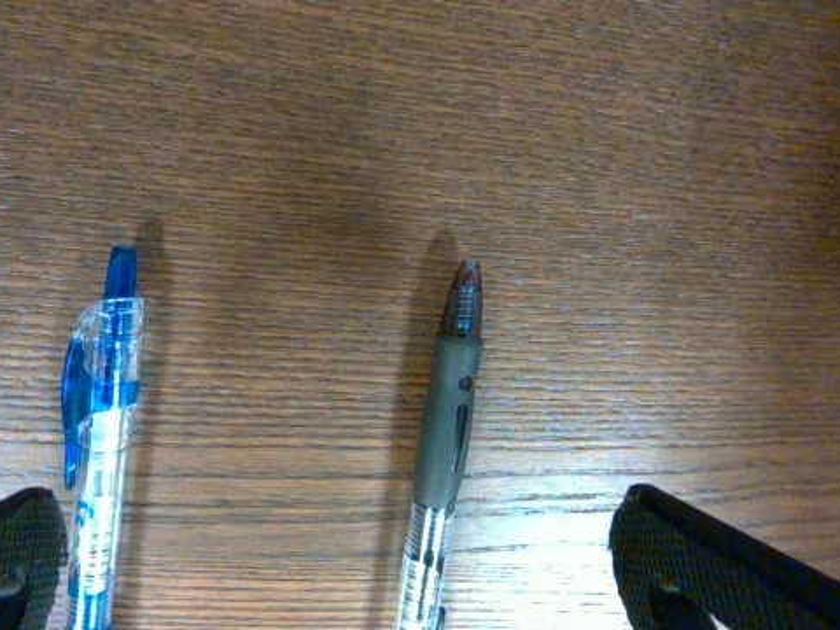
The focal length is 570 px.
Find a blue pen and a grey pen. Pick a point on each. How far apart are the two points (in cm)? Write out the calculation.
Blue pen: pixel (104, 352), depth ≈ 11.7 cm
Grey pen: pixel (457, 349), depth ≈ 12.5 cm
Offset across the image ≈ 7.4 cm
Depth offset = 12.5 − 11.7 = 0.8 cm
Distance = √(offset across the image² + depth offset²) = √(7.4² + 0.8²) = 7.4 cm
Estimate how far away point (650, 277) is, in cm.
13.7
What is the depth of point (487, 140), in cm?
12.7
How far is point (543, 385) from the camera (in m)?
0.14
